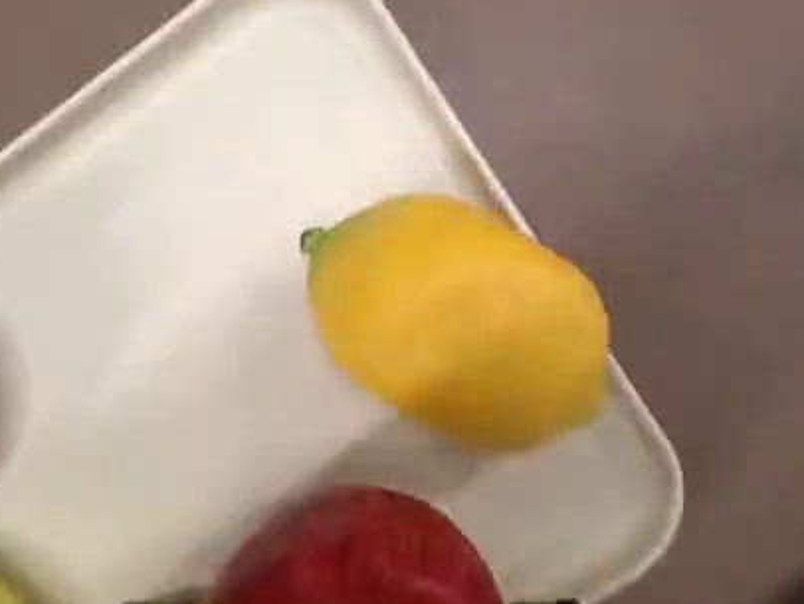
* **object width the lemon at (448, 311) (inches):** 2.1
* **the lemon at (448, 311) distance from viewpoint (inches):** 7.2
* **longest extent of the lemon at (448, 311) (inches):** 3.5
